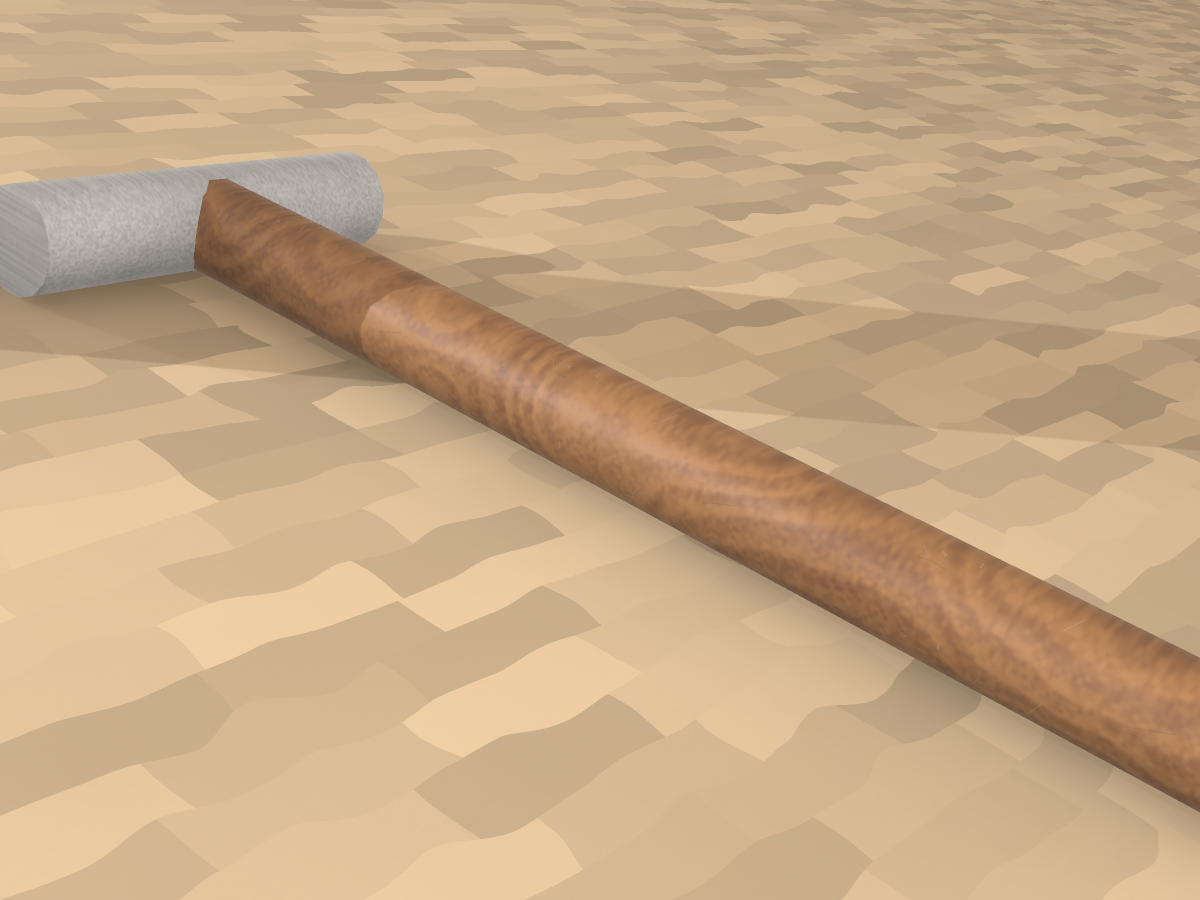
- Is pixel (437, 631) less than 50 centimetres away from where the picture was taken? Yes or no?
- yes
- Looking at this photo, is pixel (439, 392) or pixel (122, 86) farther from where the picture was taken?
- pixel (122, 86)
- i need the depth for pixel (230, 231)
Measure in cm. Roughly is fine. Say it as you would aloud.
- thirty-nine centimetres
